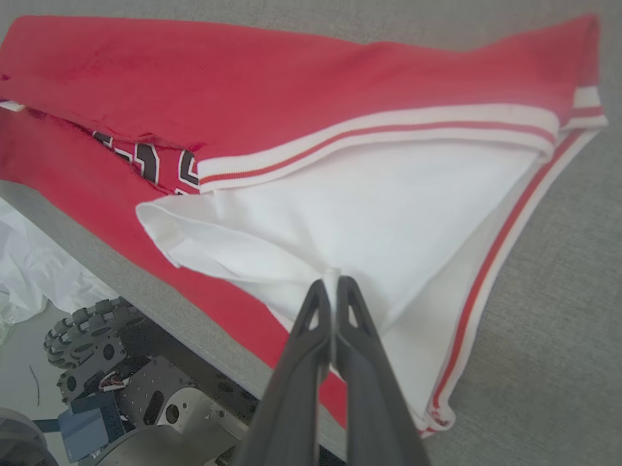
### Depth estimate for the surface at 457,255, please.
Somewhere near 0.135 meters.

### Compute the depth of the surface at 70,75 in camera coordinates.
Around 0.263 meters.

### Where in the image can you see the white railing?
No white railing in view, so I can't say.

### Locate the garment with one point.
109,194

